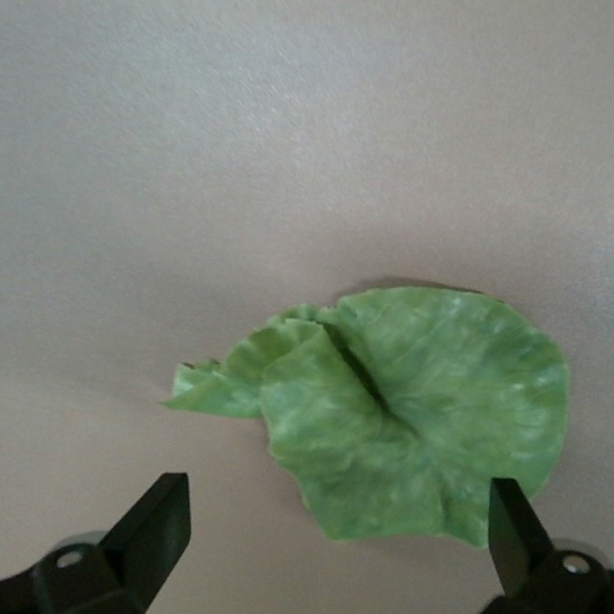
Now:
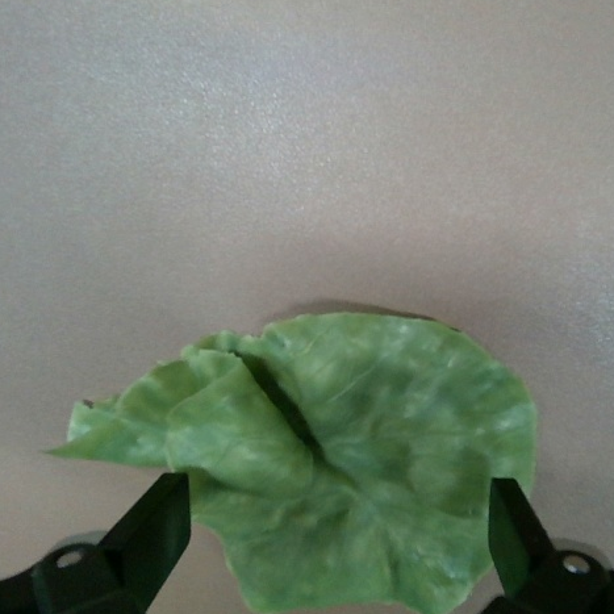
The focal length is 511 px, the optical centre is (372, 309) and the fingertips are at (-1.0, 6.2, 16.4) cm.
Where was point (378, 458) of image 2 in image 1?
[434, 410]
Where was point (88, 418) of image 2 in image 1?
[190, 377]
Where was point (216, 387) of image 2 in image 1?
[304, 348]
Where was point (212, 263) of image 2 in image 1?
[294, 246]
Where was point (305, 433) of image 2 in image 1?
[372, 389]
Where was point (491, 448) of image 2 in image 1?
[530, 401]
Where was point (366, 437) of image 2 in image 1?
[424, 392]
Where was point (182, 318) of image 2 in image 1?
[268, 293]
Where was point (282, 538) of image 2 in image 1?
[352, 477]
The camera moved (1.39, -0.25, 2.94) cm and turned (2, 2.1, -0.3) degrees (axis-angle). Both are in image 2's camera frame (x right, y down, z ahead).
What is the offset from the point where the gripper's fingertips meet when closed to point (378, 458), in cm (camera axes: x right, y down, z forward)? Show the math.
In image 1: (434, 410)
Lens distortion: small
Without the rotation = (434, 410) rotated by (-2, -2.1, 0.3) degrees = (415, 429)
Shift in x = 415 − 378 = 37 px
Pixels from centre = 415 − 372 = 43 px
Depth = (focal length × move right − pixels from centre × move ahead) ÷ shift = (511 × 1.39 − 43 × 2.94) ÷ 37 = (710.29 − 126.42) ÷ 37 = 583.87 ÷ 37 = 15.8 cm
Right of the camera = (x − centre x) × depth ÷ focal length = (378 − 372) × 15.8 ÷ 511 = 0.2 cm
Down from the camera = (y − centre y) × depth ÷ focal length = (458 − 309) × 15.8 ÷ 511 = 4.6 cm
From the fingertips = (right, down, depth) − fingertips = (0.2, 4.6, 15.8) − (-1.0, 6.2, 16.4) = (1.2, -1.6, -0.6) cm
Between the fingers? maybe
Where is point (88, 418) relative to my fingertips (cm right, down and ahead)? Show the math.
In image 1: (190, 377)
Lens distortion: small
Without the rotation = (190, 377) rotated by (-2, -2.1, 0.3) degrees = (167, 395)
Shift in x = 167 − 88 = 79 px
Pixels from centre = 167 − 372 = -205 px
Depth = (focal length × move right − pixels from centre × move ahead) ÷ shift = (511 × 1.39 − (-205) × 2.94) ÷ 79 = (710.29 − (-602.7)) ÷ 79 = 1312.99 ÷ 79 = 16.6 cm
Right of the camera = (x − centre x) × depth ÷ focal length = (88 − 372) × 16.6 ÷ 511 = -9.2 cm
Down from the camera = (y − centre y) × depth ÷ focal length = (418 − 309) × 16.6 ÷ 511 = 3.5 cm
From the fingertips = (right, down, depth) − fingertips = (-9.2, 3.5, 16.6) − (-1.0, 6.2, 16.4) = (-8.2, -2.7, 0.2) cm
Between the fingers? no
